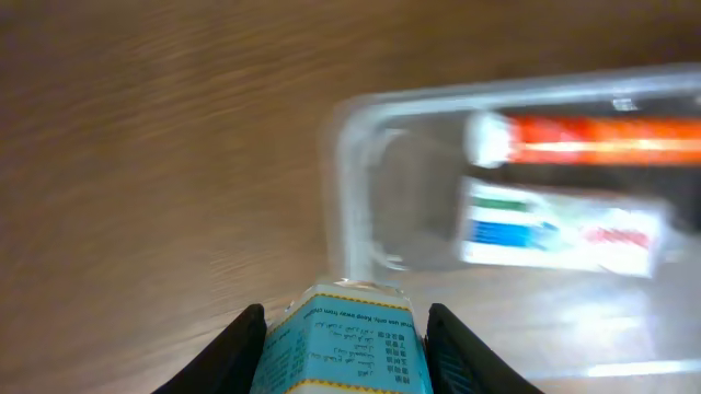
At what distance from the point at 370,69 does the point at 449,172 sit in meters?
0.087

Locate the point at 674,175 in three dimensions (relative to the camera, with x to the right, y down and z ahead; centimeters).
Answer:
(22.2, -1.5, 24.3)

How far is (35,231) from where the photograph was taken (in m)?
0.255

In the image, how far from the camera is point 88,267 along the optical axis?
10.24 inches

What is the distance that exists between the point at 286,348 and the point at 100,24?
255 millimetres

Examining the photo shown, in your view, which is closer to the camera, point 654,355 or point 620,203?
point 620,203

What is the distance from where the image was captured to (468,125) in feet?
0.777

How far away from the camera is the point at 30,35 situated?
0.749 feet

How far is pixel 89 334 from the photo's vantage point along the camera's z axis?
0.271 metres

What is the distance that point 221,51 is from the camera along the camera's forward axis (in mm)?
229

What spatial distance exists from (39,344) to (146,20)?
25.7 cm

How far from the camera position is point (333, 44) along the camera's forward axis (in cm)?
22.8

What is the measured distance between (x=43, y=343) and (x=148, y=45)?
0.791ft

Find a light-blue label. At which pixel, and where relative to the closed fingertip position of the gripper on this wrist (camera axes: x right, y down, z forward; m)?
(349,345), offset (0.001, -0.004, -0.023)

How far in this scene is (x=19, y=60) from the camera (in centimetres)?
23.1

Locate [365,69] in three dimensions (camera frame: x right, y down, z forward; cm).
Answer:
(0.9, -8.4, 23.1)

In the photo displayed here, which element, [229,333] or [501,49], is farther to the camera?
[501,49]

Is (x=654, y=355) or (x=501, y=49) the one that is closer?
(x=501, y=49)
